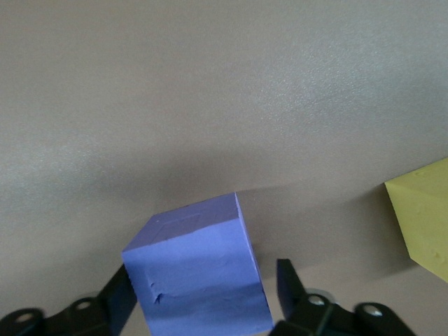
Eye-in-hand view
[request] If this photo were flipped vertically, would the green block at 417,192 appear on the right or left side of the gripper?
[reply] Right.
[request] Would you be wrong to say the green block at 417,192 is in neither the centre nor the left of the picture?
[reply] No.
